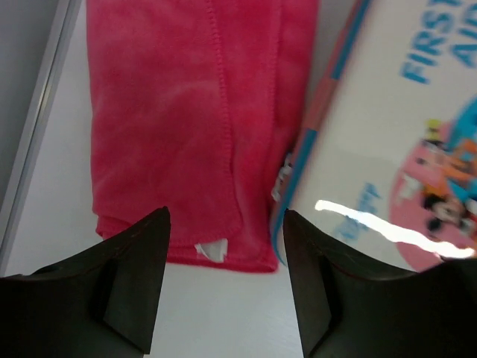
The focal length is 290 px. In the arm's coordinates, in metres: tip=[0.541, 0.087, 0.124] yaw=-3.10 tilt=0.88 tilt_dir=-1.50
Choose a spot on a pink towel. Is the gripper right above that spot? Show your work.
Pink towel: pixel (199, 80)
Going straight down, the gripper lands at: (236, 204)
Offset right in the image ~ -0.026 m
Offset up in the image ~ 0.092 m
Image right, in the arm's axes = (cos(yaw), sin(yaw)) = (cos(-3.10), sin(-3.10)) = (-0.999, -0.042)
Image up, in the arm's axes = (-sin(yaw), cos(yaw)) = (0.042, -0.999)
Move = offset right * image right + offset up * image up = -0.026 * (-0.999, -0.042) + 0.092 * (0.042, -0.999) = (0.030, -0.091) m
Goal = tip + move = (0.541, 0.087) + (0.030, -0.091) = (0.571, -0.004) m
Distance to move = sqrt(0.030**2 + (-0.091)**2) = 0.096 m
Lined up (within 0.02 m)? 0.096 >= 0.02, so no
